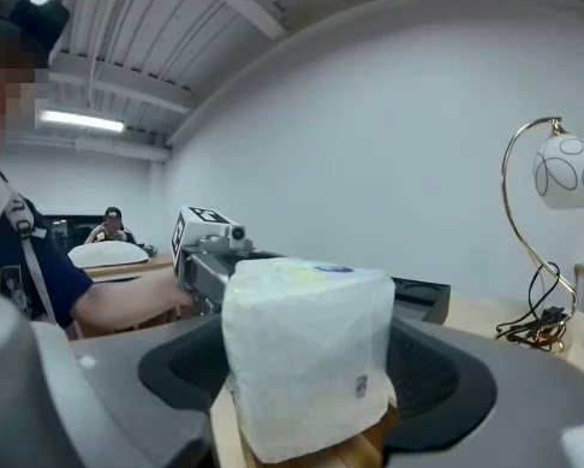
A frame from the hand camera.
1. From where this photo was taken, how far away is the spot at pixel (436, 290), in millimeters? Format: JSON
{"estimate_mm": 327}
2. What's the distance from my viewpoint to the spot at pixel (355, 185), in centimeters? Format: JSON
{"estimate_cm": 98.5}
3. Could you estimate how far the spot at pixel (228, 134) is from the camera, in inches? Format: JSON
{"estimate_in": 66.1}
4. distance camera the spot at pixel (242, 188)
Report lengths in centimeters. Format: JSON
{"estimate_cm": 157.6}
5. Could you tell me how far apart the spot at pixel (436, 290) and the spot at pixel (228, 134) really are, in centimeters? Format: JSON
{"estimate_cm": 202.1}
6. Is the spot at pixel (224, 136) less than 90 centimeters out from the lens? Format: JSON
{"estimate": false}
